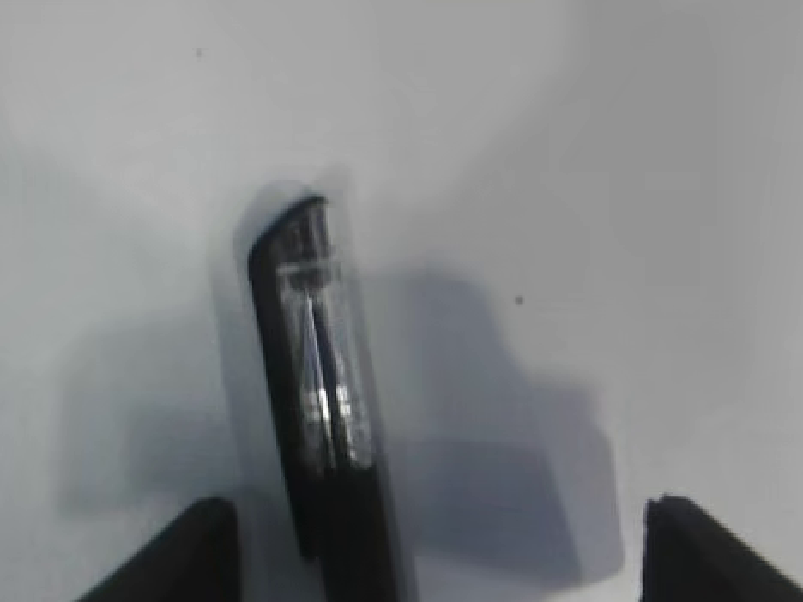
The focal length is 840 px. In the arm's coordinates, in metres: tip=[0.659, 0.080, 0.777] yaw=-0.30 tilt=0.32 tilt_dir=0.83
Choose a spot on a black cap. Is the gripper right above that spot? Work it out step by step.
Black cap: at (326, 465)
Where the gripper would land: (438, 546)
Error right in the image ≈ -0.017 m
Error up in the image ≈ 0.015 m
Image right, in the arm's axes = (cos(yaw), sin(yaw)) = (cos(-0.30), sin(-0.30)) = (0.955, -0.296)
Image up, in the arm's axes = (-sin(yaw), cos(yaw)) = (0.296, 0.955)
Move = error right * image right + error up * image up = -0.017 * (0.955, -0.296) + 0.015 * (0.296, 0.955) = (-0.012, 0.019) m
Goal = tip + move = (0.659, 0.080) + (-0.012, 0.019) = (0.647, 0.099) m
Distance to move = sqrt((-0.012)^2 + 0.019^2) = 0.022 m
Lined up (within 0.02 m)? 0.022 >= 0.02, so no
